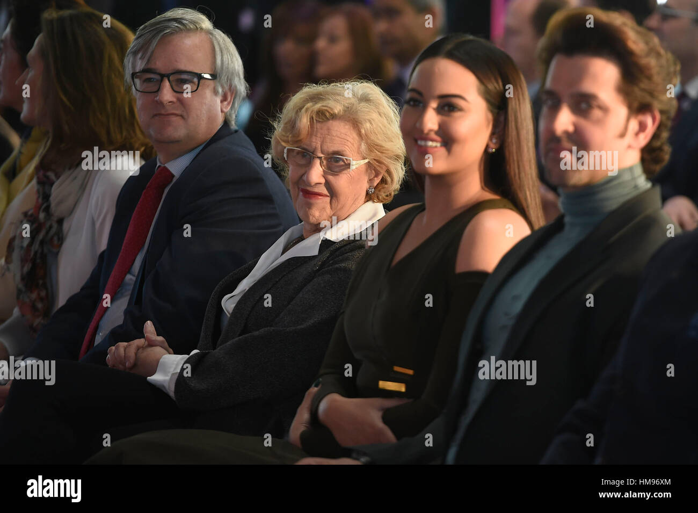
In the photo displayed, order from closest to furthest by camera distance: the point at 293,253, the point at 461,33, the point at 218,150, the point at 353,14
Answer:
the point at 461,33 → the point at 293,253 → the point at 218,150 → the point at 353,14

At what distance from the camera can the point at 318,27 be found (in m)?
8.96

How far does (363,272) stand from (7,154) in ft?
17.3

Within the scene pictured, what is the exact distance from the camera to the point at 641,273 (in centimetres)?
316

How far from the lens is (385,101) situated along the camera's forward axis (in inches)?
197

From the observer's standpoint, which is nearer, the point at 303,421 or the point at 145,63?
the point at 303,421

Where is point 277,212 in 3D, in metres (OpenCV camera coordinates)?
(-0.21, -0.13, 5.59)

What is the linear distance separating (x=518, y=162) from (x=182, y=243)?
176 cm

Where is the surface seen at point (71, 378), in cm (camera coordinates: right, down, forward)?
(-70, 31, 468)

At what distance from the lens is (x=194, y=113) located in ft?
19.0

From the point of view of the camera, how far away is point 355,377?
4121 mm

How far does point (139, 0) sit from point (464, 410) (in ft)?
20.2

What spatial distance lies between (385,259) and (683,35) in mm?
1742

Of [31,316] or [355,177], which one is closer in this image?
[355,177]

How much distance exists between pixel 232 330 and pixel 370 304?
0.85m

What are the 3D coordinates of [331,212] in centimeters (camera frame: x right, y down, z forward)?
(-5, -11, 481)

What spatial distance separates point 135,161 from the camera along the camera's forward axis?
6727 mm

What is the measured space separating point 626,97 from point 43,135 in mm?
4540

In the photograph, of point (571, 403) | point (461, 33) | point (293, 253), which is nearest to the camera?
point (571, 403)

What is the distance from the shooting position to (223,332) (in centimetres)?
476

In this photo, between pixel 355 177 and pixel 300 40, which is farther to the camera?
pixel 300 40

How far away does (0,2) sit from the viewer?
32.9 feet

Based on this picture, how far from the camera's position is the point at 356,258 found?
14.9 feet
